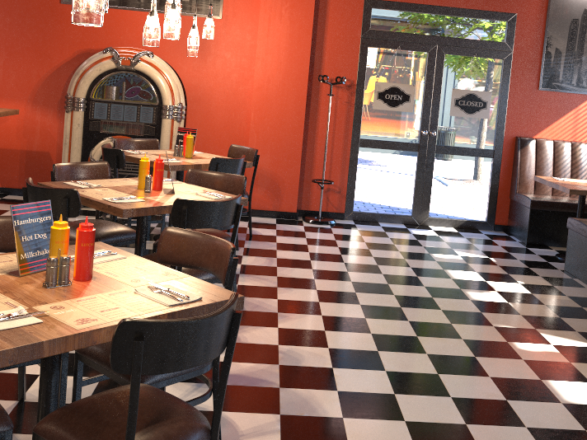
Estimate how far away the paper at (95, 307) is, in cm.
242.7
